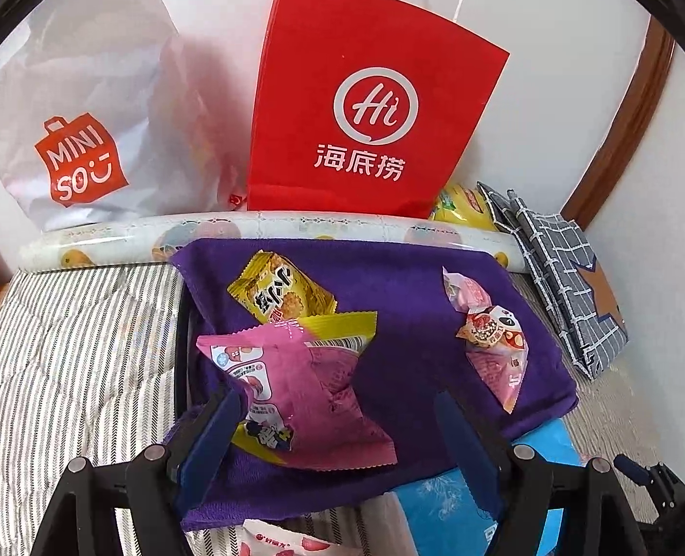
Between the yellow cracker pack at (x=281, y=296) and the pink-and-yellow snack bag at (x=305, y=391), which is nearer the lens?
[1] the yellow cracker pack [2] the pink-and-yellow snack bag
2

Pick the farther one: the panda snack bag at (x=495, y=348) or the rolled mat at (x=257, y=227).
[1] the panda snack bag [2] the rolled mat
2

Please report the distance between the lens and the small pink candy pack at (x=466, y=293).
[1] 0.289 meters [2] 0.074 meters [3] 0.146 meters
1

